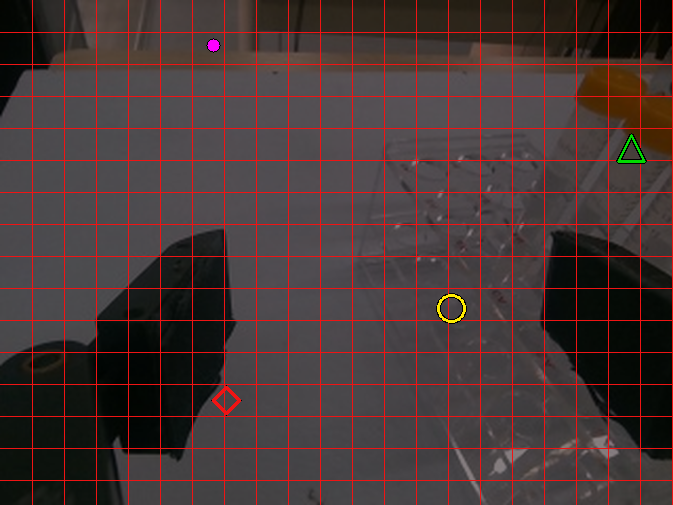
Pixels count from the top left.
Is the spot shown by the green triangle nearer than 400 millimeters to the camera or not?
yes
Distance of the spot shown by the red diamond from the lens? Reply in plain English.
The picture puts the spot shown by the red diamond at a depth of 183 millimeters.
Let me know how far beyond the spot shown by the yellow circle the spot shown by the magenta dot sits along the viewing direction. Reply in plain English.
Behind the spot shown by the yellow circle, at a greater camera distance, sits the spot shown by the magenta dot, by 2067 millimeters.
